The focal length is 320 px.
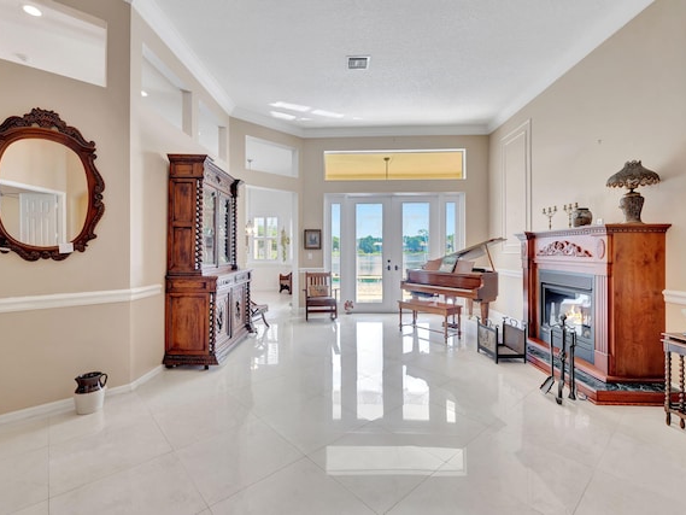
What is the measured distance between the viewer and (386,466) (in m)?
1.95

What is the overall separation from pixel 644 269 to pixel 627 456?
1.75 meters

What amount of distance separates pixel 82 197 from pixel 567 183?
5.42m

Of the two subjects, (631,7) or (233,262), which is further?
(233,262)

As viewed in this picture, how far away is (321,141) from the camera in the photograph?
6.55 m

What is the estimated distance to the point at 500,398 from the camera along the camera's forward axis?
290 cm

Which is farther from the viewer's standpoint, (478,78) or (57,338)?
(478,78)

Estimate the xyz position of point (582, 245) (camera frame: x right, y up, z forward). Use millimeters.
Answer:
(2465, 125, 3349)

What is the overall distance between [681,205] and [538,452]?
2.47m

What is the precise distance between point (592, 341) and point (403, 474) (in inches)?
103

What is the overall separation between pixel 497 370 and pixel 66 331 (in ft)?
13.9

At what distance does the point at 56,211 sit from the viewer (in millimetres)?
2652

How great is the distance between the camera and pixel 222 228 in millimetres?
4473

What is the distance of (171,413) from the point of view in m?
2.57

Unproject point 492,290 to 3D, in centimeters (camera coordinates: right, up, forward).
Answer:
(220, -48, 477)

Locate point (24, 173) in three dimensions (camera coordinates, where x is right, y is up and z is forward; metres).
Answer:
(-2.58, 0.68, 2.50)

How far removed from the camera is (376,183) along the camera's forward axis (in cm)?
654

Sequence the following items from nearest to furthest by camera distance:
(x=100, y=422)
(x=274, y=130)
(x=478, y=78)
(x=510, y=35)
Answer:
(x=100, y=422)
(x=510, y=35)
(x=478, y=78)
(x=274, y=130)

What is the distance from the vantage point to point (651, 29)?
3038mm

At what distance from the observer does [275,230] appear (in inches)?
418

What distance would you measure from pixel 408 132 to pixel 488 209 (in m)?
2.23

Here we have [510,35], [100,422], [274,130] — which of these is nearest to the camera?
[100,422]

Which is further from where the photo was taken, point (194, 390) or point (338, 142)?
point (338, 142)
